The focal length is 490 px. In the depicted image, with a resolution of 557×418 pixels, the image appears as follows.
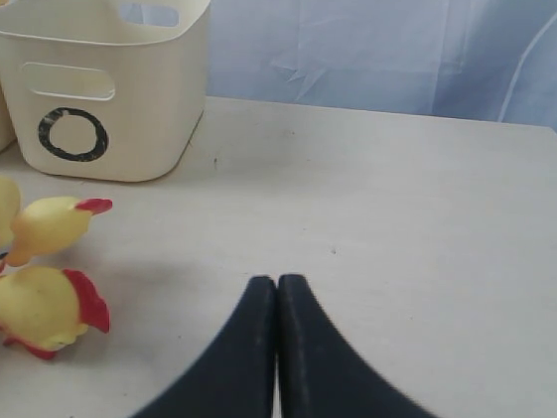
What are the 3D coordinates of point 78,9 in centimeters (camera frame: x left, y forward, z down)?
(23.8, 57.5, -23.8)

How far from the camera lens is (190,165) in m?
0.529

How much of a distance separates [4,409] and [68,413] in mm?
37

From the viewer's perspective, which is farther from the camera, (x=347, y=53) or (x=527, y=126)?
(x=347, y=53)

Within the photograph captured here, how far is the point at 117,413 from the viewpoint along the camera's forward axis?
29.9cm

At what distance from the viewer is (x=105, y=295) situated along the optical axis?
14.62 inches

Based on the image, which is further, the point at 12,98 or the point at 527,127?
the point at 527,127

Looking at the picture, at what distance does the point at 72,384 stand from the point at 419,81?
0.649 metres

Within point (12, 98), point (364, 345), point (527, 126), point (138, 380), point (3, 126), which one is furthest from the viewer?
point (527, 126)

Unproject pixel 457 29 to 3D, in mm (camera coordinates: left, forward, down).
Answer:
(-264, 713, -265)

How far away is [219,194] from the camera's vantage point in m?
0.489

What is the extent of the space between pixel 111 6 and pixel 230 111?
0.195 meters

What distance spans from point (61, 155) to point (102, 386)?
9.49 inches

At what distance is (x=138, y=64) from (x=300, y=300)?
35.5cm

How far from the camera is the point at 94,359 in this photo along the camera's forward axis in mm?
326

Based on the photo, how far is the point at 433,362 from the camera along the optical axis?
0.344 metres

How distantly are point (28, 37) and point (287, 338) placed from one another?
383 millimetres

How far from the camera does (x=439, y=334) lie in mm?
365

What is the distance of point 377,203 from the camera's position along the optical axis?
1.630 feet

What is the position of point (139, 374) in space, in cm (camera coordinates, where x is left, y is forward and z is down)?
(8.8, 32.0, 10.5)

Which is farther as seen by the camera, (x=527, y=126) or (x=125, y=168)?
(x=527, y=126)

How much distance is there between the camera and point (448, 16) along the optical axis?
2.308 feet

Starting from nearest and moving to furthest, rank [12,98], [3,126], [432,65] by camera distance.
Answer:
[12,98]
[3,126]
[432,65]
